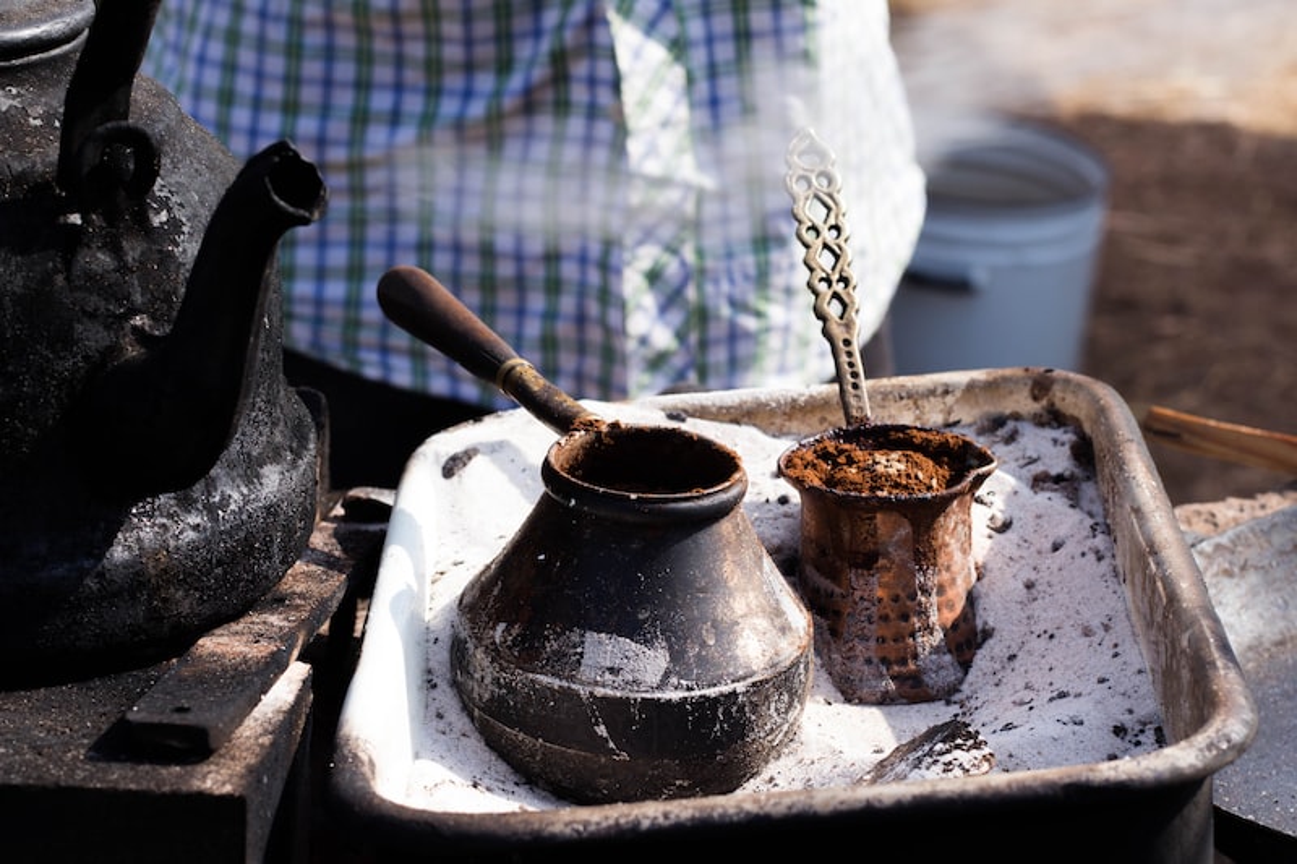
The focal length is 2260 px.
From where the camera is, is the metal tray the more distant one compared to the white bucket @ (1002, 253)?
Answer:
No.
Of the spot at pixel (547, 626) and the spot at pixel (516, 235), which sits deeper in the scene? Reply in plain English.
Answer:
The farther one is the spot at pixel (516, 235).
What's the depth to the kettle spout, in inches? Round it. Reply in plain English.
Answer:
About 35 in from the camera.
depth of the spot at pixel (1007, 487)
Give it in inches. Round it. Reply in plain English.
Answer:
Close to 44 in.
From where this photo was taken, how far away is the spot at pixel (947, 561), in inches? Round it. Reply in plain English.
Answer:
The depth is 40 in.
